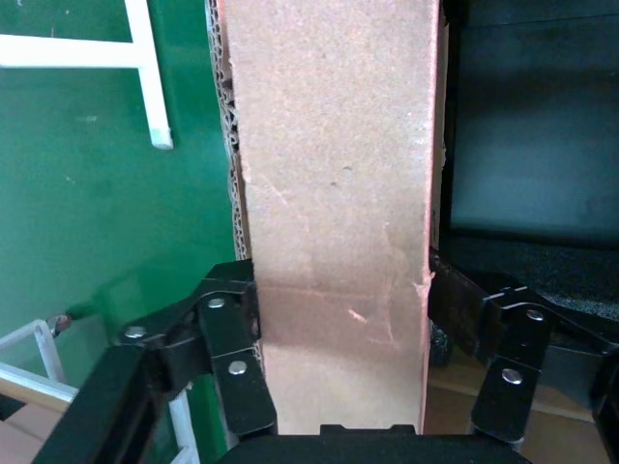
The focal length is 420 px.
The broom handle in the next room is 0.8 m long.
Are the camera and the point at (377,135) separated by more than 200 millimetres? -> nope
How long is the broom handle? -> 0.8 m
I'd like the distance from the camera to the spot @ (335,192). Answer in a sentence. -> The camera sees the spot @ (335,192) at a depth of 124 millimetres.
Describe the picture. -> A black gripper's two fingers sit on either side of a brown cardboard piece, with a green surface and white bars on the left and a dark, black area on the right.
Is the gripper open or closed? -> The gripper is open, with its fingers spread on either side of a brown cardboard object.
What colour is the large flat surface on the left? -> Green
